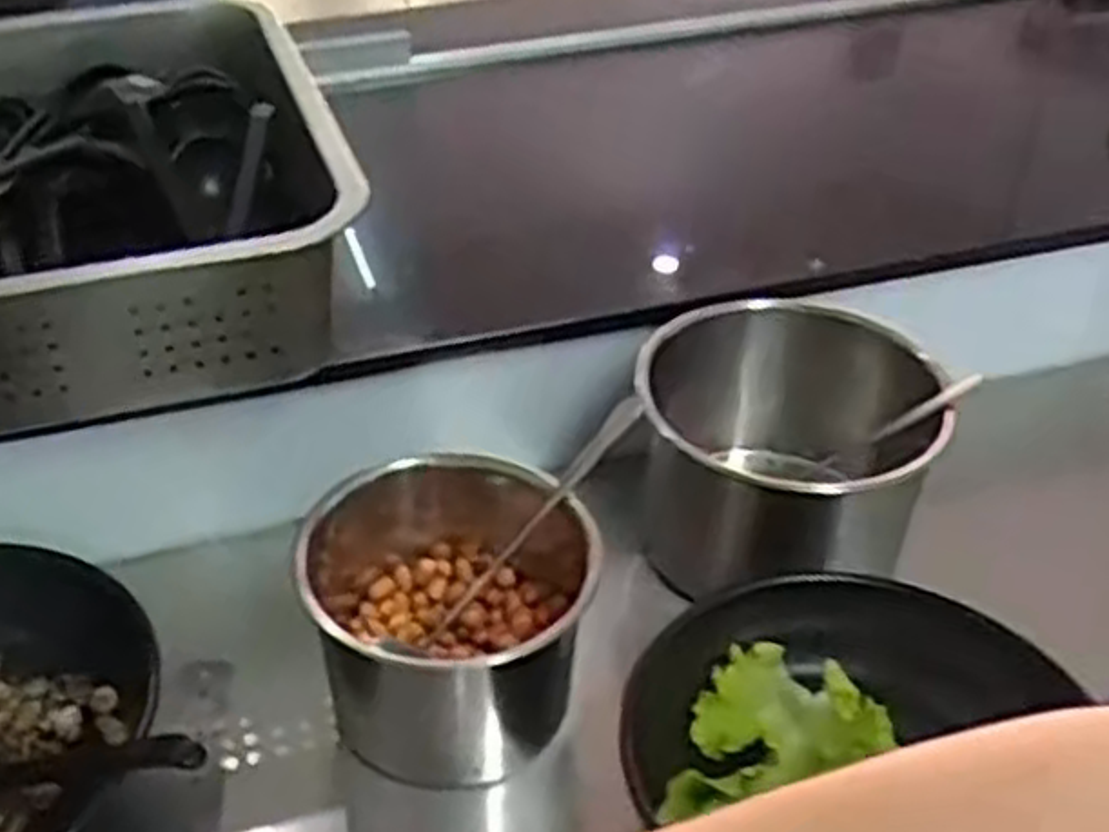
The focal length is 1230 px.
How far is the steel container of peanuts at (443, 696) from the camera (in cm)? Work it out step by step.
Opposite edges: (449, 453), (449, 790)
Physical size: about 15.8 cm
Apparent size = 790 - 453 = 337 px
Depth = focal length * physical size / apparent size = 1230 * 15.8 / 337 = 57.7 cm
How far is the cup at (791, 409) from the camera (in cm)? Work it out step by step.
Opposite edges: (640, 416), (957, 416)
Physical size: about 16.7 cm
Apparent size = 957 - 640 = 317 px
Depth = focal length * physical size / apparent size = 1230 * 16.7 / 317 = 64.8 cm
